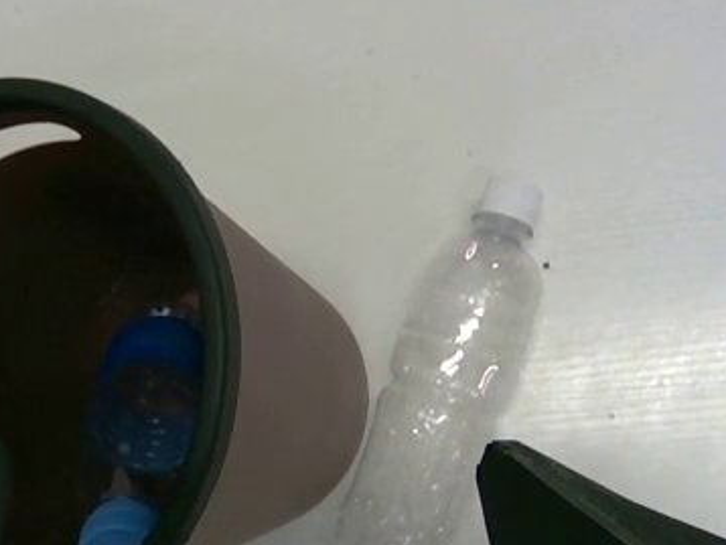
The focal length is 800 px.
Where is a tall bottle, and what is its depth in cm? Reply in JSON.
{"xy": [465, 339], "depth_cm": 40.1}
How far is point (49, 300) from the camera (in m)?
0.406
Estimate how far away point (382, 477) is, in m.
0.427
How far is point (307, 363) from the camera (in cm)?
34.1
